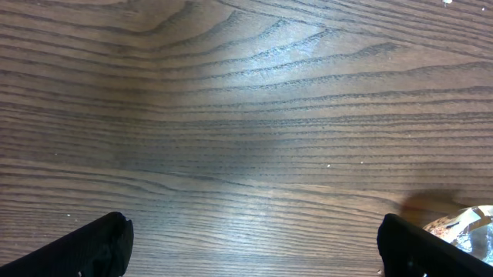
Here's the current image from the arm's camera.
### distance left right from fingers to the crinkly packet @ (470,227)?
18.5cm right

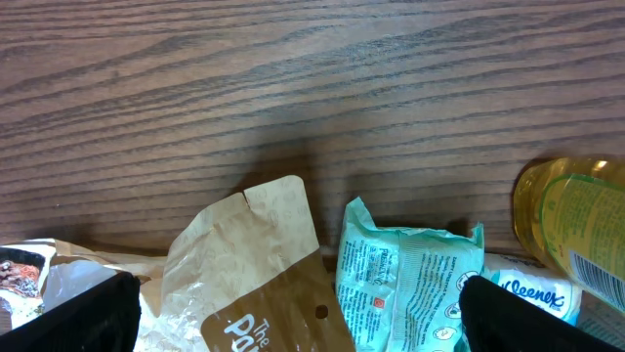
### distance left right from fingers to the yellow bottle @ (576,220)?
11.4cm right

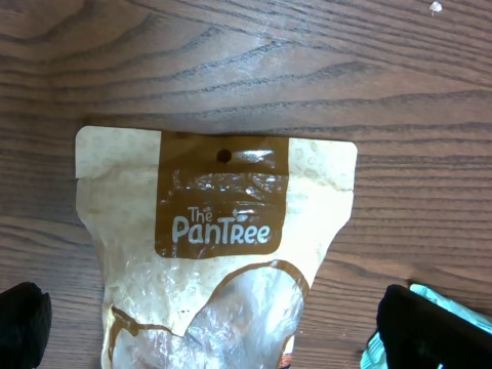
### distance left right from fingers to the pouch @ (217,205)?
0.8cm right

